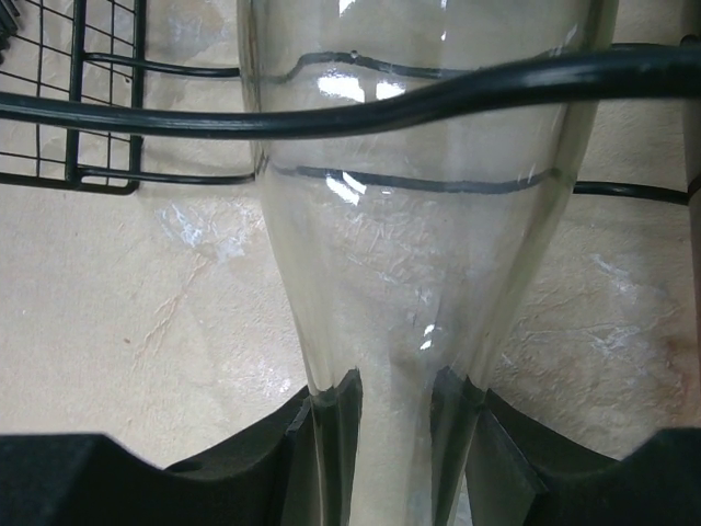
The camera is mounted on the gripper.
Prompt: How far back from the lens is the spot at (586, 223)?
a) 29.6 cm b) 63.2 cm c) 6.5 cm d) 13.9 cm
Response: d)

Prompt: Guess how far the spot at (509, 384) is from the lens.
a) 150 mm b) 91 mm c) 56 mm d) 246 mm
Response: a)

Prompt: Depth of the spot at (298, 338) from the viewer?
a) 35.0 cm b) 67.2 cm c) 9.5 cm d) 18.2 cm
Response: d)

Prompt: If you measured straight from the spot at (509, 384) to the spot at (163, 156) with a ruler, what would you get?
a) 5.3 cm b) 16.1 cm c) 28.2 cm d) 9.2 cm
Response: b)

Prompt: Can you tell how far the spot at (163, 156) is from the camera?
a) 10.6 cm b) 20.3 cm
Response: b)

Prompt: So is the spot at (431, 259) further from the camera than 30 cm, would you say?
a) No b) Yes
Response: a)

